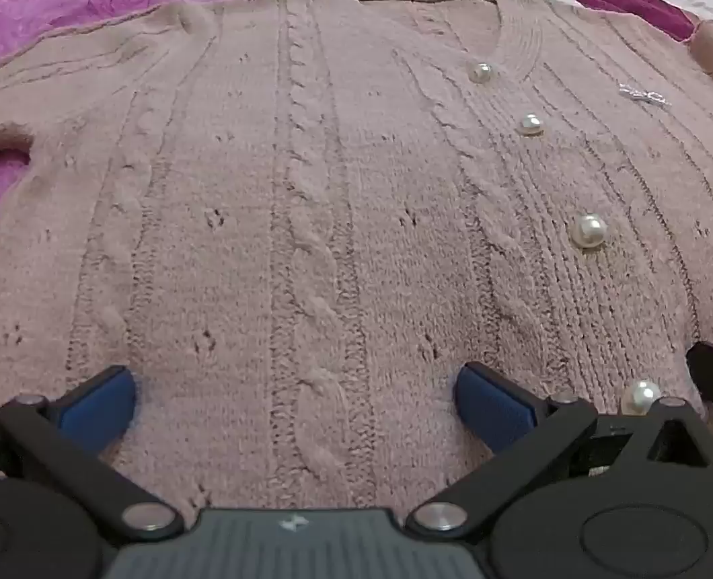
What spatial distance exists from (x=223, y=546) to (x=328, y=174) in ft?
0.507

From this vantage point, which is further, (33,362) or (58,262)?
(58,262)

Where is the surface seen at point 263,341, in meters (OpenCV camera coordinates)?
(-0.027, 0.016, 0.147)

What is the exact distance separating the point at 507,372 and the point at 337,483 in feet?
0.192

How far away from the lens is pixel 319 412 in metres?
0.135

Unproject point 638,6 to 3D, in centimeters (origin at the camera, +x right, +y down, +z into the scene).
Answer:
(30.5, -28.0, 39.7)

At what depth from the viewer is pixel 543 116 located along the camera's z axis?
8.74 inches

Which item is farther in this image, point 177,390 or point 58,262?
point 58,262

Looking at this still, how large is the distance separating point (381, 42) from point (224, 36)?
0.336ft

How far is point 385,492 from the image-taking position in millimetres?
124

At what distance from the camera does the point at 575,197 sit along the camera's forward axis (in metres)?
0.184

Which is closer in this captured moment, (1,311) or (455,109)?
(1,311)

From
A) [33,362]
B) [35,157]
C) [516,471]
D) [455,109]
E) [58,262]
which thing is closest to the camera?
[516,471]

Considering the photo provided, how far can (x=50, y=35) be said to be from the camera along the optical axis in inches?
11.08

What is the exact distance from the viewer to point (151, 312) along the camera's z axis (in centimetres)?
14.9

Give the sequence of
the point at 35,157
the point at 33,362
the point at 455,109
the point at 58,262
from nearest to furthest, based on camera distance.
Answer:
the point at 33,362 < the point at 58,262 < the point at 35,157 < the point at 455,109

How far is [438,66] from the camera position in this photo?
0.263 metres

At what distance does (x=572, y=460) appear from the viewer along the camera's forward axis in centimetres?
8.2

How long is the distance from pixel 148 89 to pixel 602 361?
24.6cm

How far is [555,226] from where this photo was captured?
0.578 feet

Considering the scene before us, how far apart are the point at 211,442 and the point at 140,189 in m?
0.108

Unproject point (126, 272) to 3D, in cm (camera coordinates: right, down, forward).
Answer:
(-7.7, -0.5, 15.7)

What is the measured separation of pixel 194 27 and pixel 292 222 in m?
0.215
